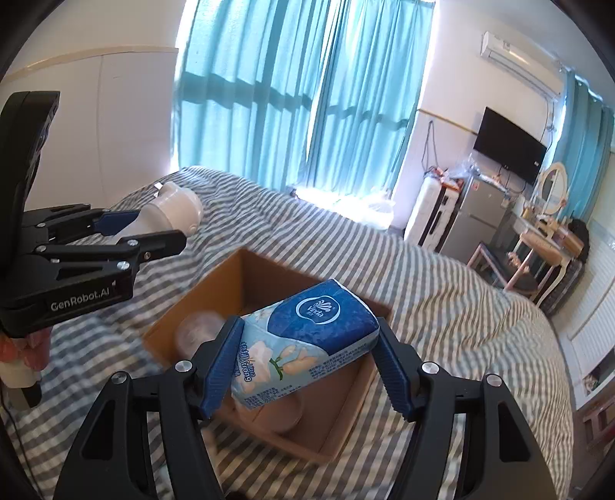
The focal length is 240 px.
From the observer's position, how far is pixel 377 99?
1743 mm

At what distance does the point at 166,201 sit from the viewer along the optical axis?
0.150 metres

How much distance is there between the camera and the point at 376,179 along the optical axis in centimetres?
217.7

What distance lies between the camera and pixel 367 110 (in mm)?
1844

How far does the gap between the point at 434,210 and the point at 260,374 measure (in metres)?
1.855

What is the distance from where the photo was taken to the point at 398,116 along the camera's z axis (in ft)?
5.828

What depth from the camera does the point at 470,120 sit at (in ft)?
4.642

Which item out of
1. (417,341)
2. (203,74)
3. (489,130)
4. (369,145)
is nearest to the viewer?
(417,341)

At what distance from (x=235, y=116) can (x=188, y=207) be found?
125.2 centimetres

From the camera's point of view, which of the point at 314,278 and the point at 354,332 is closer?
the point at 354,332

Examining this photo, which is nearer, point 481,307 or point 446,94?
point 481,307

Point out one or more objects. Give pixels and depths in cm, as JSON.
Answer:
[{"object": "tissue pack", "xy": [307, 338], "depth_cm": 10.0}, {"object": "bed", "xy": [441, 299], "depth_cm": 41.1}]

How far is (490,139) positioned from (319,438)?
7.373 feet

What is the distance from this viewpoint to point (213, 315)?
0.256 metres

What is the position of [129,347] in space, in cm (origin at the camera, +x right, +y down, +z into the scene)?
(-22.4, 11.2, 22.1)

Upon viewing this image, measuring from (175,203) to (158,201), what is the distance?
1.4cm

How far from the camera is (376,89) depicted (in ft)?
5.564

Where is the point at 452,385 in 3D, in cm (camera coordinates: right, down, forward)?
(4.9, 4.3, 6.0)
